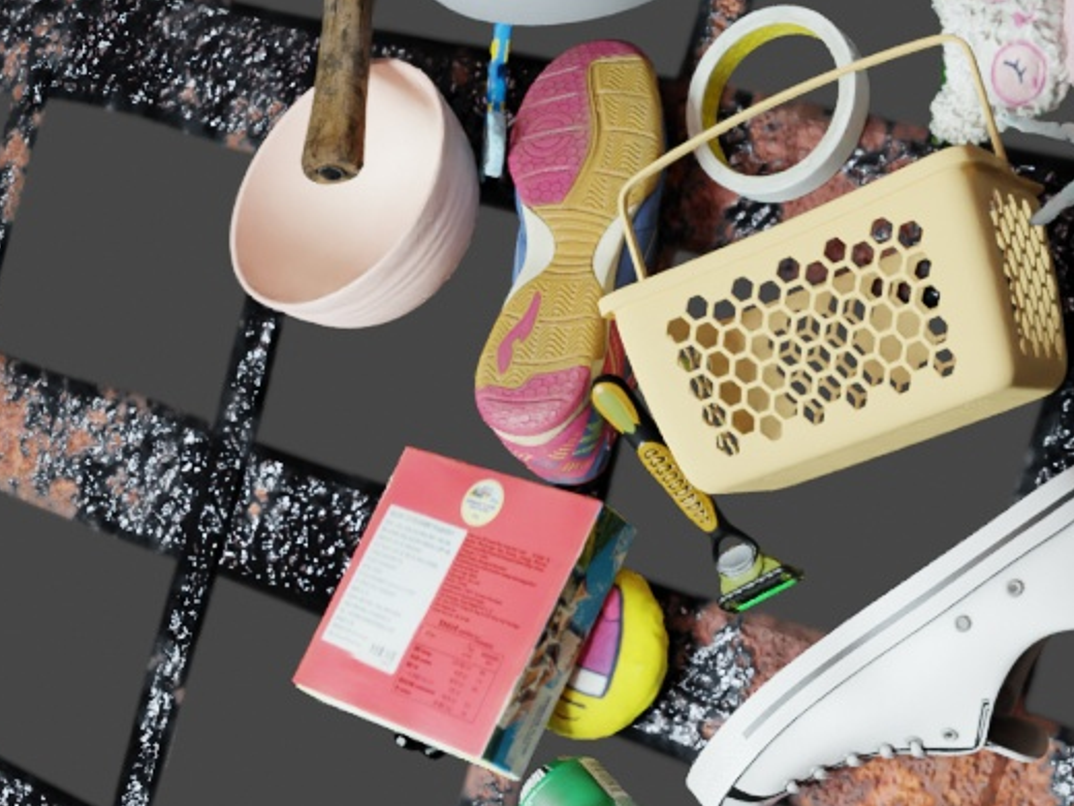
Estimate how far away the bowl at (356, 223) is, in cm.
103.3
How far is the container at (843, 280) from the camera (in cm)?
86.6
